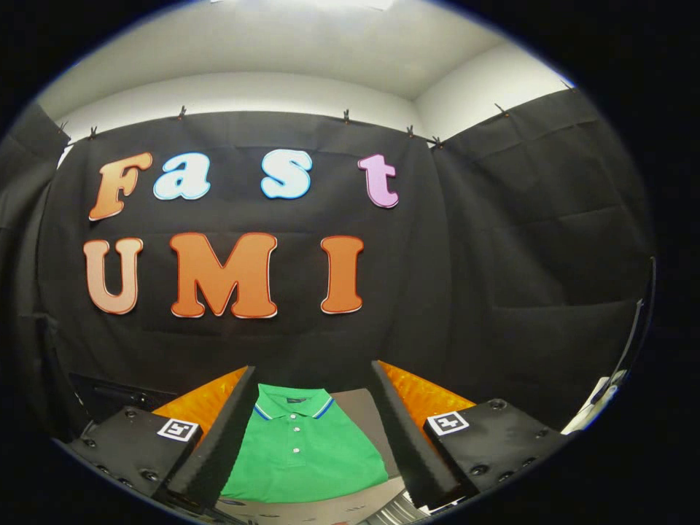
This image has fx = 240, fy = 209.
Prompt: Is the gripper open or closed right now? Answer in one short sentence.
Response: The gripper is open, with a wide gap between its two fingers.

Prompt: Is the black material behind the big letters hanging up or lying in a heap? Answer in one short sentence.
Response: It is hanging up like a curtain.

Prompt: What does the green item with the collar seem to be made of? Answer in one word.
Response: Fabric

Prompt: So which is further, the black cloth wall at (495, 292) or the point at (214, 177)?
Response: black cloth wall at (495, 292)

